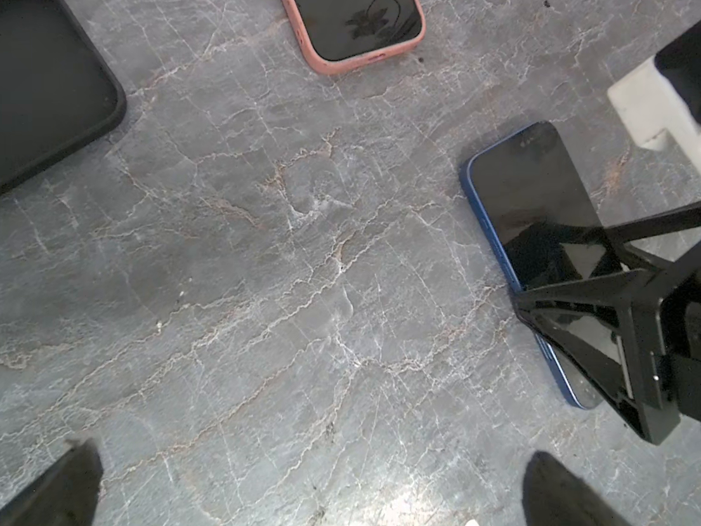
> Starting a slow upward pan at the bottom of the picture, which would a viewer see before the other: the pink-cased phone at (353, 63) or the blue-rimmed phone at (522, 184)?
the blue-rimmed phone
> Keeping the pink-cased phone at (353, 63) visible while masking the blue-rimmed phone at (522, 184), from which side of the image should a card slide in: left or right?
right
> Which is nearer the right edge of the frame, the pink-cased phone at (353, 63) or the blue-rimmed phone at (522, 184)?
the blue-rimmed phone
